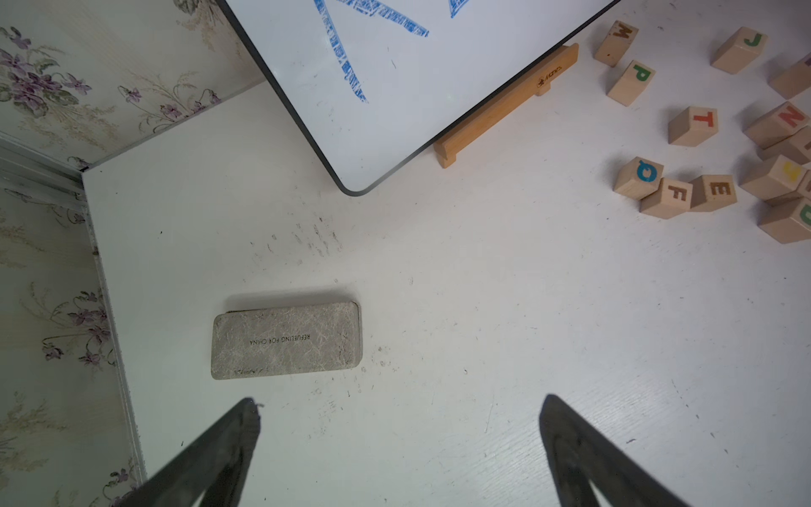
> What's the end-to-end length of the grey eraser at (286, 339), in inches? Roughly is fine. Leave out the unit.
7
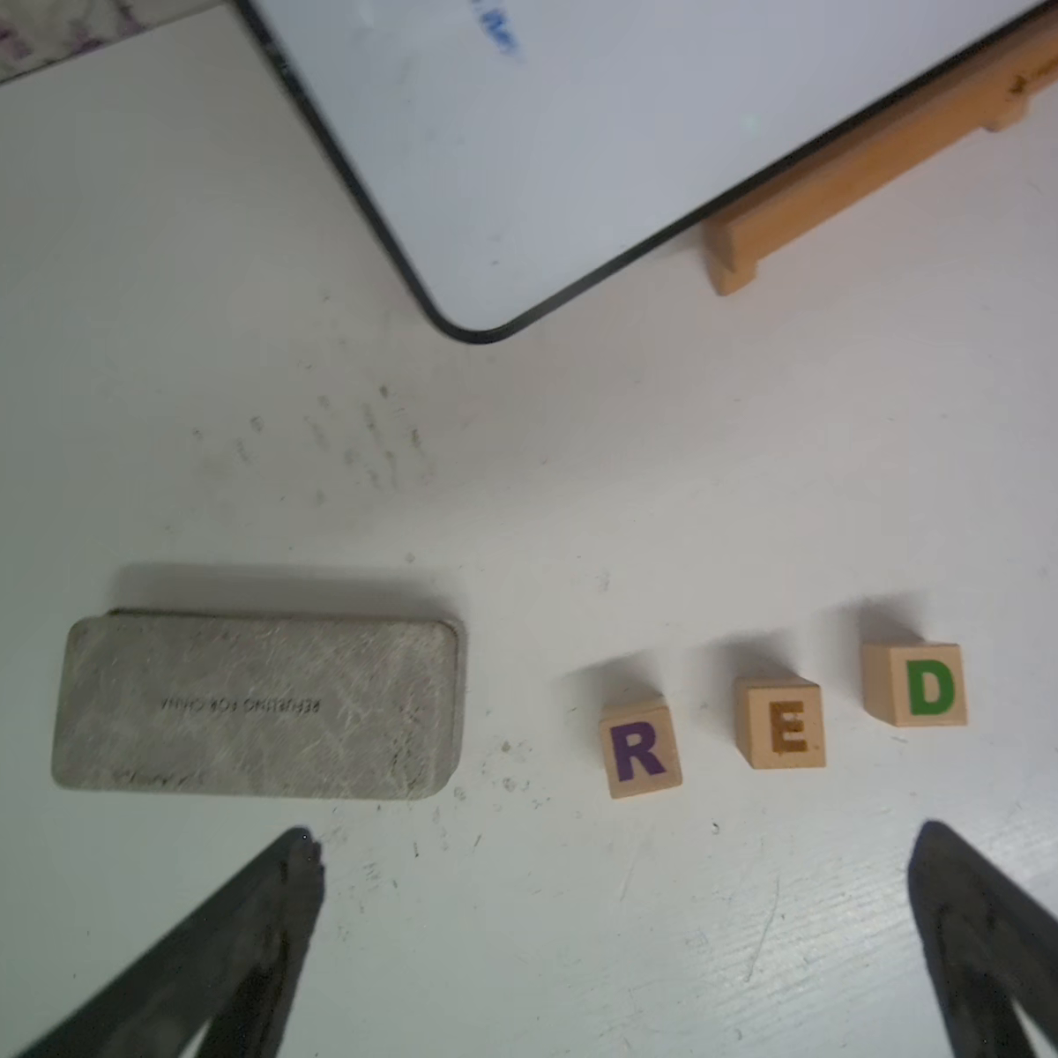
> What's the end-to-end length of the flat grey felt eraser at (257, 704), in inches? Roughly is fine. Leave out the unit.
7
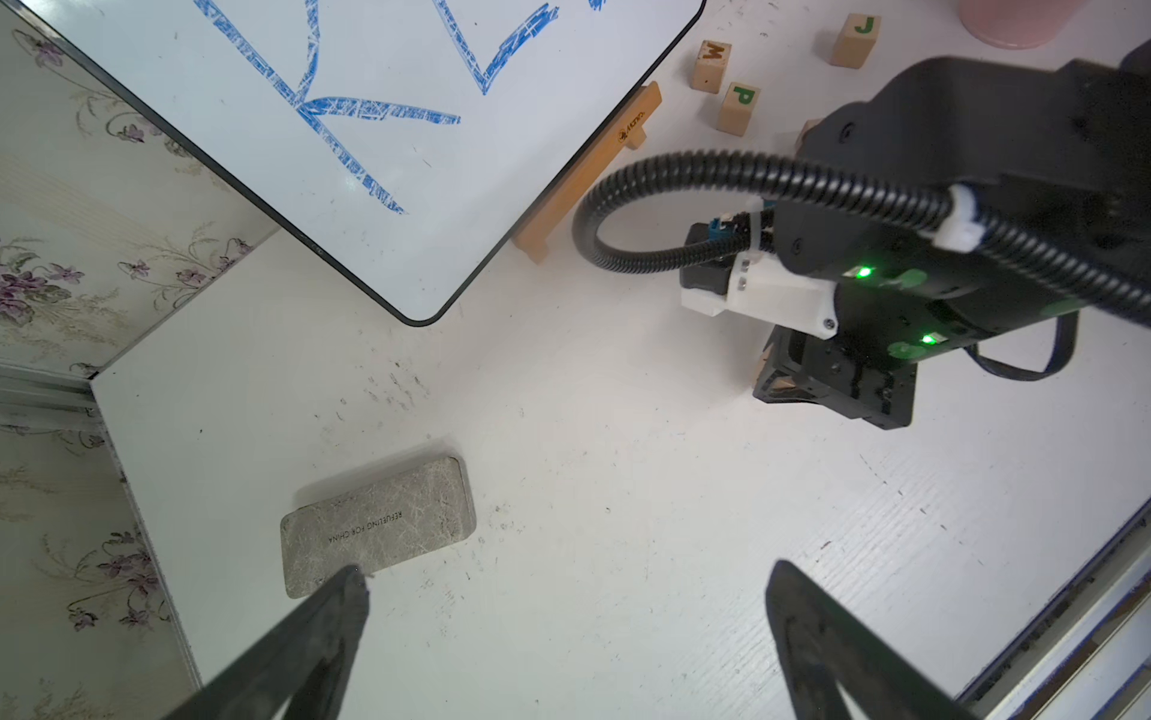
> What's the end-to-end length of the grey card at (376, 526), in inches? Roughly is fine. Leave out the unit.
7
